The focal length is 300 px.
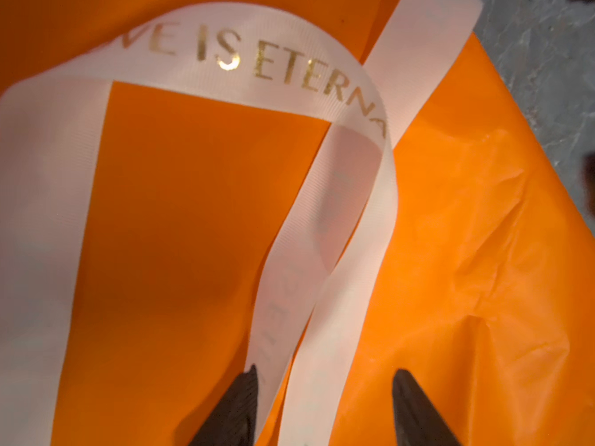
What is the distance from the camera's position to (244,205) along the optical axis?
0.110 metres

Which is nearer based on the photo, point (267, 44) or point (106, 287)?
point (267, 44)

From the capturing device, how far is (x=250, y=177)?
0.353 ft

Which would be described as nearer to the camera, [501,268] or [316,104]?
[316,104]

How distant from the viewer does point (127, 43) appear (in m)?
0.089

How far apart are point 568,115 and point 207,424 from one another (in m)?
0.198

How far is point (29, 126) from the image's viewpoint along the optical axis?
3.70 inches

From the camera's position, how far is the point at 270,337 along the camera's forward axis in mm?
121

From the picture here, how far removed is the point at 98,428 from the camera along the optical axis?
0.126 meters

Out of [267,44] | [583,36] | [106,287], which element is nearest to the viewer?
[267,44]

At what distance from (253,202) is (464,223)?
86 millimetres

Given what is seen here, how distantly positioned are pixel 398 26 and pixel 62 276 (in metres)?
0.142

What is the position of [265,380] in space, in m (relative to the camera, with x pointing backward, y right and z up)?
(-0.124, -0.012, -0.060)

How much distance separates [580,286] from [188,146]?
0.584ft

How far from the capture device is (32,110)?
93mm

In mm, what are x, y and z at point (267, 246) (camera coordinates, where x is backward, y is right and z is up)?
(-116, -11, -8)

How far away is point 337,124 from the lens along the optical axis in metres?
0.104

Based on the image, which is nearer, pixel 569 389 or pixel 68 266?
pixel 68 266

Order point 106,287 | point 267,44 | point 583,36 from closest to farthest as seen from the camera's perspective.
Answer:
point 267,44, point 106,287, point 583,36

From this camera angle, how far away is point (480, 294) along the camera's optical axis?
0.419 feet

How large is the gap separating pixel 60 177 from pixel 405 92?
0.388 feet

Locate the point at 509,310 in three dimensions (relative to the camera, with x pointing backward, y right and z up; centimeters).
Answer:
(-12.9, 9.6, -3.7)

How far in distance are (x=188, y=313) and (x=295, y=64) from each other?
91 mm
